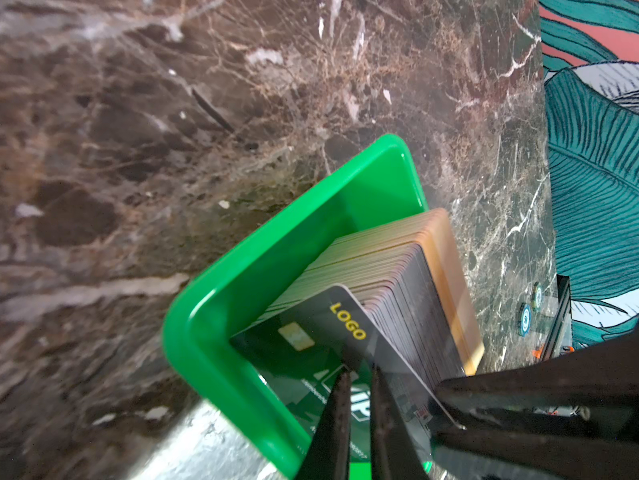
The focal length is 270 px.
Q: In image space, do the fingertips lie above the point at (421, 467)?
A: Yep.
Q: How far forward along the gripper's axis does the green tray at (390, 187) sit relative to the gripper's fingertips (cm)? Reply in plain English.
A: 5.0 cm more.
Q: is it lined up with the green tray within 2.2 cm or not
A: nope
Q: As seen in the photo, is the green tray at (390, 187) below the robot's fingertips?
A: Nope.
